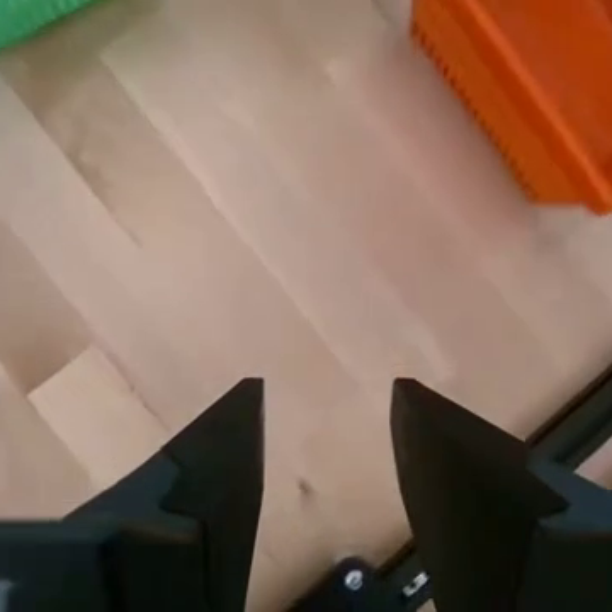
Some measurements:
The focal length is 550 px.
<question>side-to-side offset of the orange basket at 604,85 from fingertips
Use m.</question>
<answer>My estimate is 0.17 meters to the right.</answer>
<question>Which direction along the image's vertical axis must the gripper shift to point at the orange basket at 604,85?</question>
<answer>Needs to go up.</answer>
